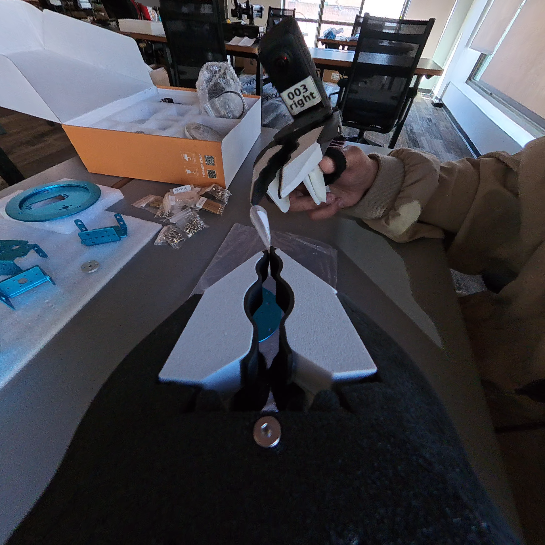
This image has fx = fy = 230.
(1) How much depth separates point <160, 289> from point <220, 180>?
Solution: Roughly 13.9 cm farther from the camera.
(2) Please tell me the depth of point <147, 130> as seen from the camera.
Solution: Depth: 44.7 cm.
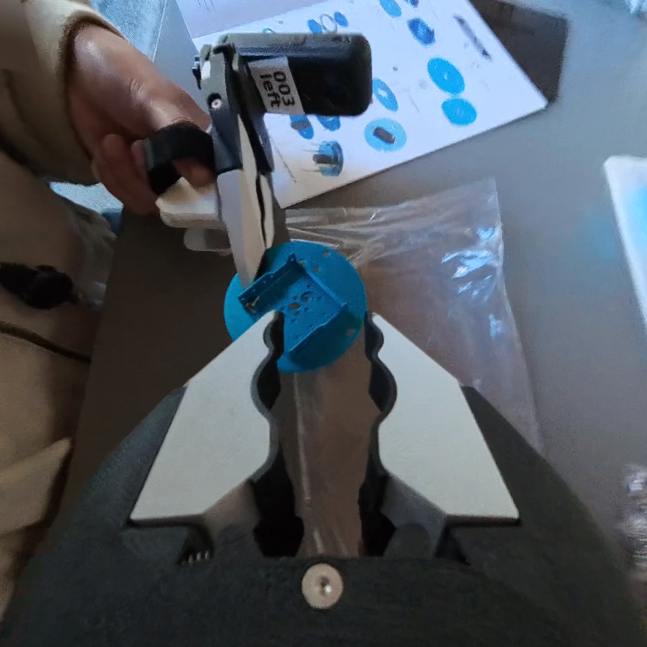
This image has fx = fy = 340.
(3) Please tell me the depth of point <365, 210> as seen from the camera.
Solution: Depth: 30.3 cm.
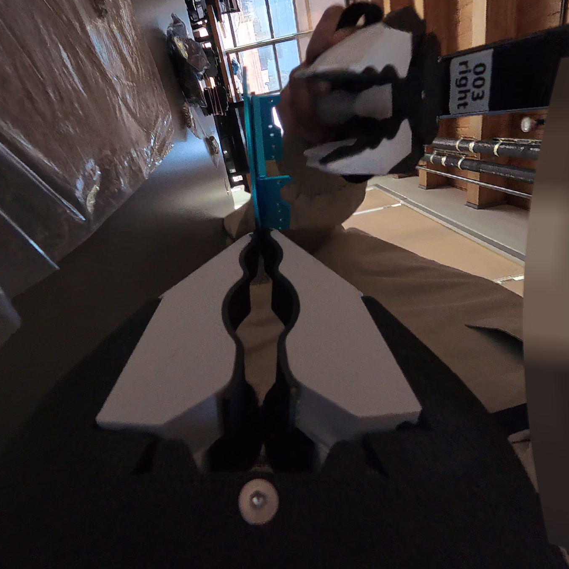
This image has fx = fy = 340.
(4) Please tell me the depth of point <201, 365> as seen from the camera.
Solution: Depth: 7.5 cm.
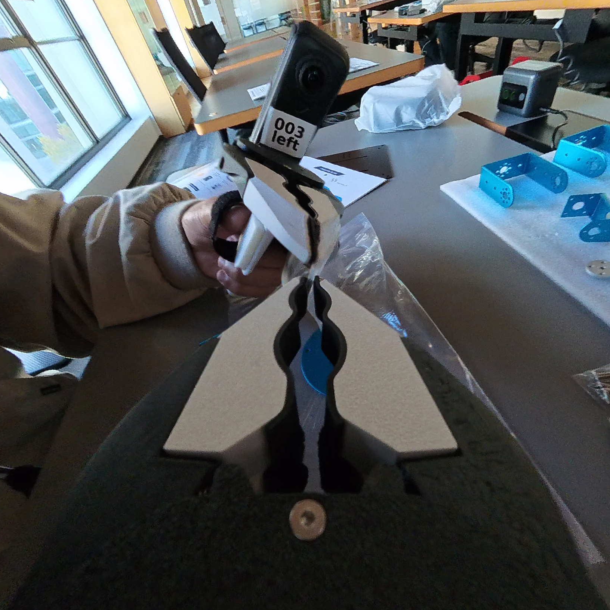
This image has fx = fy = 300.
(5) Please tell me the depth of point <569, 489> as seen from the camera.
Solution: Depth: 15.3 cm.
